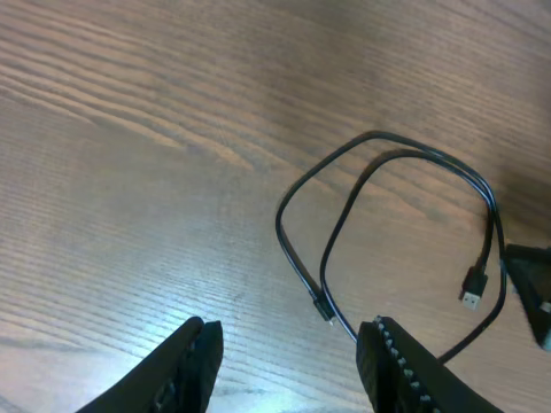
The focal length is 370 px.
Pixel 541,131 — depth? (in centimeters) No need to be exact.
34cm.
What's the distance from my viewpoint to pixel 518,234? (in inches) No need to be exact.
13in.
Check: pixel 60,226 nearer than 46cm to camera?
Yep.
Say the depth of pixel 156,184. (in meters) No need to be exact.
0.32m.
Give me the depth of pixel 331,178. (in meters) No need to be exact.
0.33m.
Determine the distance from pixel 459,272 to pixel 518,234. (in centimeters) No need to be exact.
7cm.
